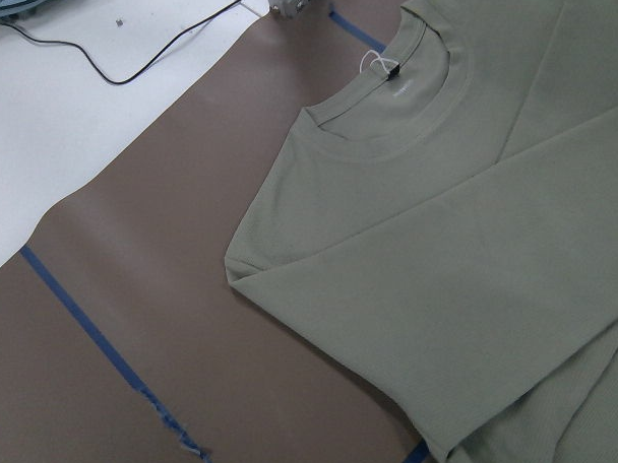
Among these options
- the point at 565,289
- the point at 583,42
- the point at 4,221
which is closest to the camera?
the point at 565,289

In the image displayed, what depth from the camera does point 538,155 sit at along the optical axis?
416 millimetres

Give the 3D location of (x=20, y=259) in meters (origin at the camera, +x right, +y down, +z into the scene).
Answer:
(-0.287, 0.028, 0.472)

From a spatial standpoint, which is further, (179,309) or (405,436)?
(179,309)

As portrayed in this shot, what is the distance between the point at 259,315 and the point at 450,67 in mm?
301

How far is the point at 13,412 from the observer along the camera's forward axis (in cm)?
42.0

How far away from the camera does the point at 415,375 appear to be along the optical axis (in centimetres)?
37.2

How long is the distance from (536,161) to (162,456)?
0.404 metres

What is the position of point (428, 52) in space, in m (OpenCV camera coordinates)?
(0.120, -0.180, 0.475)

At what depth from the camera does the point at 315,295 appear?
1.341 ft

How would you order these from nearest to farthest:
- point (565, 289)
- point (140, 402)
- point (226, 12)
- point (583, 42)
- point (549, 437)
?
point (549, 437) < point (565, 289) < point (140, 402) < point (583, 42) < point (226, 12)

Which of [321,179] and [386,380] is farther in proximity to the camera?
[321,179]

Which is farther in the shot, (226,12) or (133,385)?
(226,12)

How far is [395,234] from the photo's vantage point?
415mm

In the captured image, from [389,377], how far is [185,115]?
331 mm

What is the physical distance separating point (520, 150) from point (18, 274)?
1.608ft

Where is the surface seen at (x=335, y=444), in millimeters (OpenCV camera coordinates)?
(21, 167, 368)

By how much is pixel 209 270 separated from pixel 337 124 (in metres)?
0.187

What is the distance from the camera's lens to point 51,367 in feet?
1.405

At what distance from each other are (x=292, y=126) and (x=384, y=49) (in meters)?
0.126

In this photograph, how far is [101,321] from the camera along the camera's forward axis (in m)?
0.435

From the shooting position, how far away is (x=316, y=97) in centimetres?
47.8

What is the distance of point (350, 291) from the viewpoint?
40.5cm
